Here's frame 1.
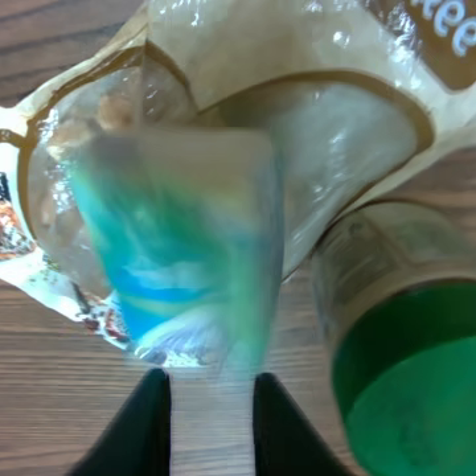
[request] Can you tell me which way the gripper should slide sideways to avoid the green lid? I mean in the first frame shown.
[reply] left
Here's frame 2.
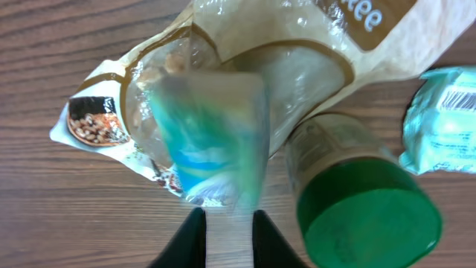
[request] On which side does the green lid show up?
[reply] right
